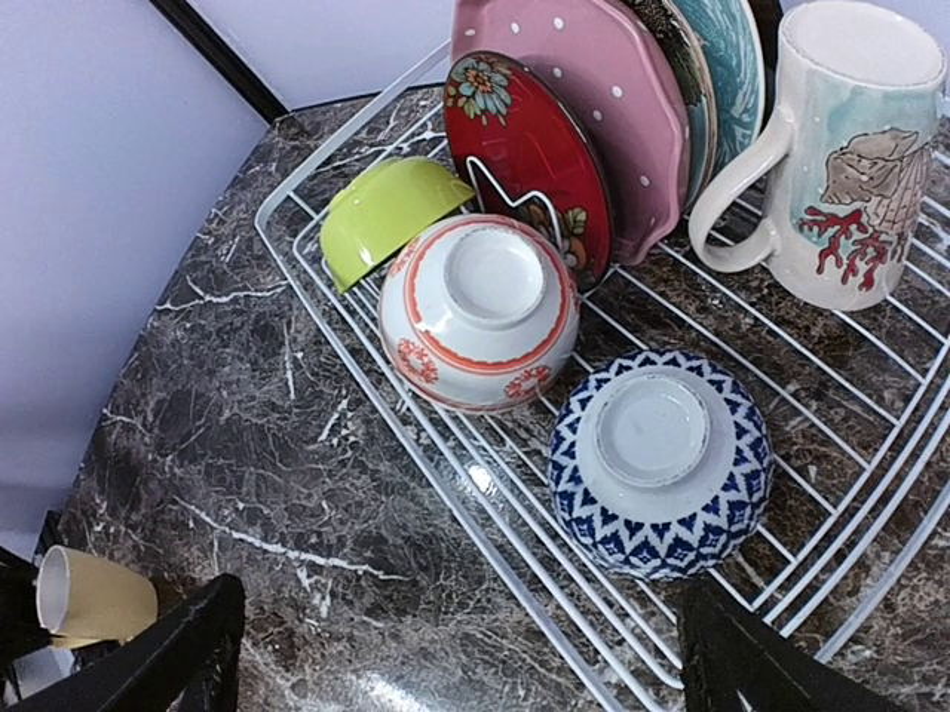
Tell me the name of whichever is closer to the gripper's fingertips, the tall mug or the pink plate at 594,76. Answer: The tall mug
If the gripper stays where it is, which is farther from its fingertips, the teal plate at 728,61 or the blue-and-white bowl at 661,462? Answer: The teal plate
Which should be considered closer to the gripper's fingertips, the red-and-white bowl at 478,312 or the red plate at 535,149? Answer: The red-and-white bowl
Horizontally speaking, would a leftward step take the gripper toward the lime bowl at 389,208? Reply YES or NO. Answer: YES
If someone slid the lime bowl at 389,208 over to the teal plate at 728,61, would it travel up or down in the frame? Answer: Up
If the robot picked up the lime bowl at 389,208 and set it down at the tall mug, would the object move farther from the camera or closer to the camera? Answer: Closer
